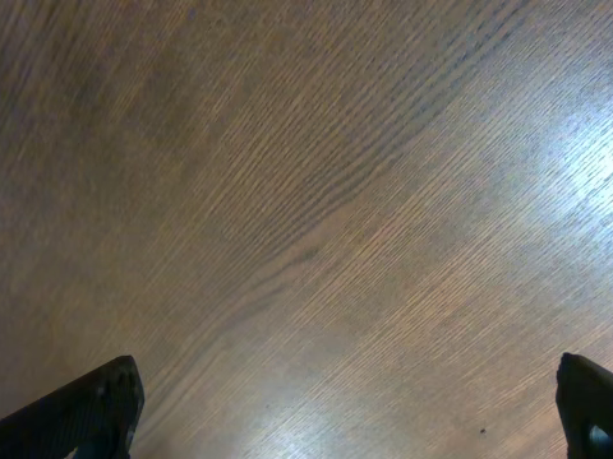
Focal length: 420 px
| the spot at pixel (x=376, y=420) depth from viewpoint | 31.3 cm |
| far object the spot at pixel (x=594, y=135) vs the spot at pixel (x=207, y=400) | the spot at pixel (x=207, y=400) |
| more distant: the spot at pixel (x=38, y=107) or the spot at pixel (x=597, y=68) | the spot at pixel (x=38, y=107) |
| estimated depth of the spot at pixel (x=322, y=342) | 28.6 cm |
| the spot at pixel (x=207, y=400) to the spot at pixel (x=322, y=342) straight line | 10.3 cm |
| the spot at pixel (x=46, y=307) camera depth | 29.1 cm |
